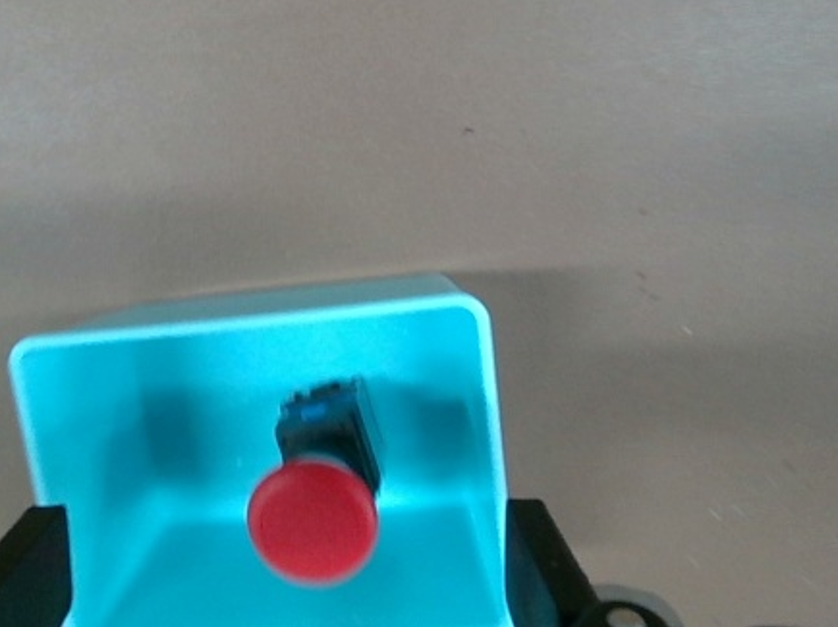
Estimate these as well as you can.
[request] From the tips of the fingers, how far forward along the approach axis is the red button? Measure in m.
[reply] 0.049 m
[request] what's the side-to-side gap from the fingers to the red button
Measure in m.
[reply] right 0.003 m
